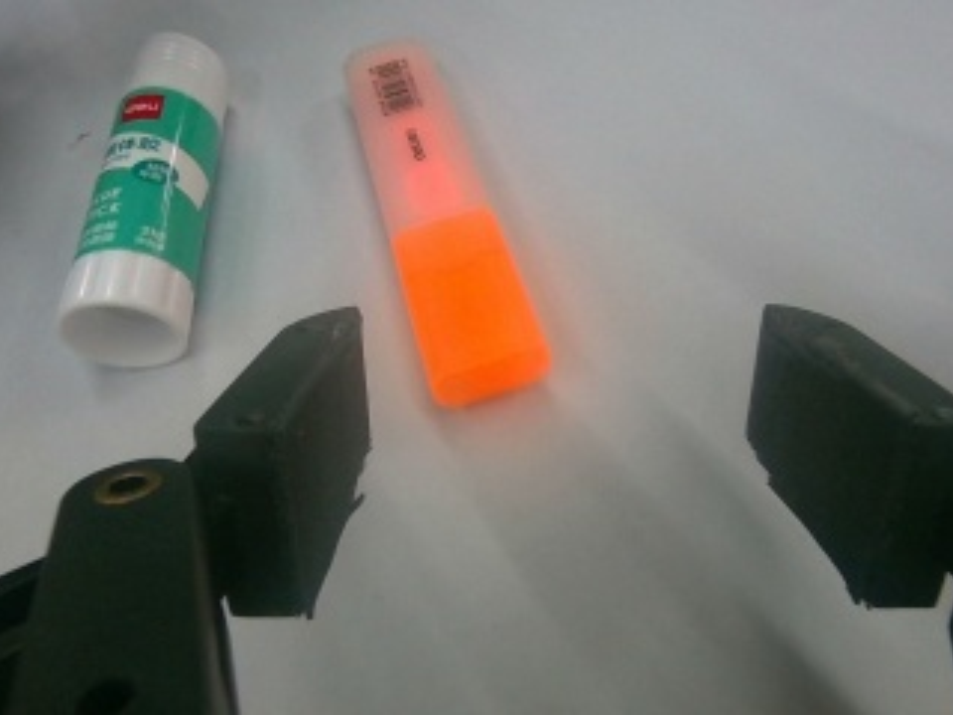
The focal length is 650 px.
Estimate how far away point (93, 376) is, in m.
0.150
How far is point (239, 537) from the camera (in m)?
0.070
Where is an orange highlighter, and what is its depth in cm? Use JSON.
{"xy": [477, 332], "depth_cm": 12.6}
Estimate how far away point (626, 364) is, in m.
0.135
